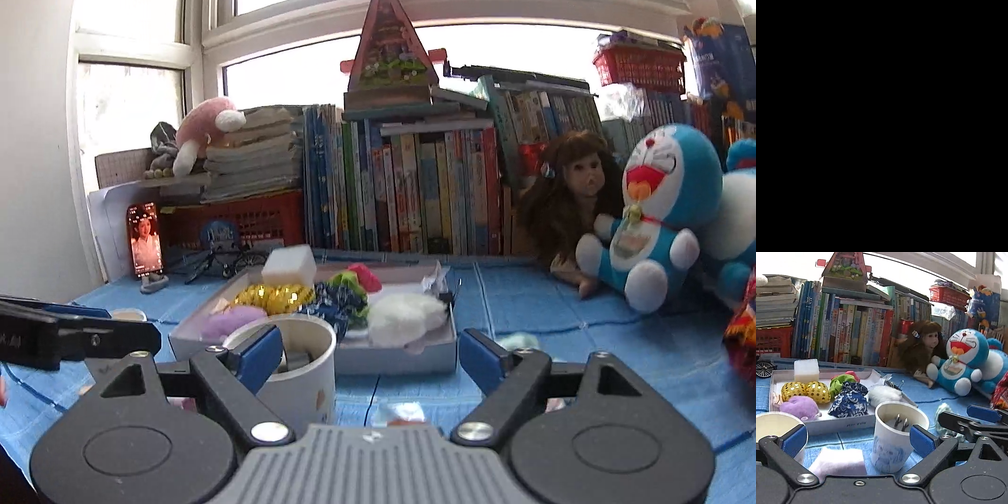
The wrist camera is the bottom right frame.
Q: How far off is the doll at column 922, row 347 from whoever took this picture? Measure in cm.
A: approximately 64 cm
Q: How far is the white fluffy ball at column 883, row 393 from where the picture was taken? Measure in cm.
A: approximately 39 cm
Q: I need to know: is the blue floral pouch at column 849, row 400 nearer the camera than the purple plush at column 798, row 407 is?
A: no
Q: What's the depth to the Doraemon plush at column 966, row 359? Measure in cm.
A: approximately 55 cm
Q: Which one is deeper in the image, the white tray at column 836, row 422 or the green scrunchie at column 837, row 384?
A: the green scrunchie
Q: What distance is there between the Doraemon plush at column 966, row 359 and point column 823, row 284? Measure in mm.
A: approximately 537 mm
